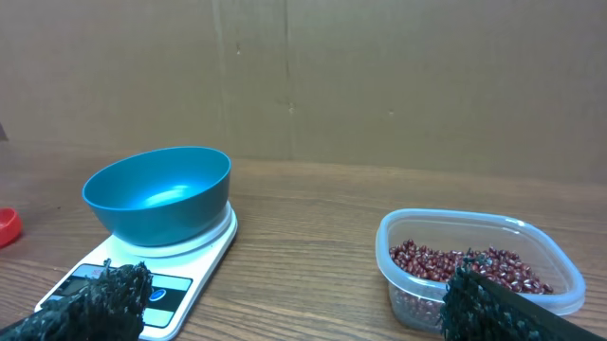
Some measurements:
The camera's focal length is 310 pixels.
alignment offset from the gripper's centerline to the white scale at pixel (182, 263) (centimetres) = left: 13, down: 17
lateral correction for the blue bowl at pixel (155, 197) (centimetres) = left: 21
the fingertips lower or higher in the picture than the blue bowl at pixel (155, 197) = lower
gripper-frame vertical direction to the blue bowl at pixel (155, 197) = down
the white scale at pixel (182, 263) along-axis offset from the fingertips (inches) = 8
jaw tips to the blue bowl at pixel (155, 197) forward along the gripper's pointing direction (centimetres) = 30
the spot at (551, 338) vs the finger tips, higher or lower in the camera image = lower
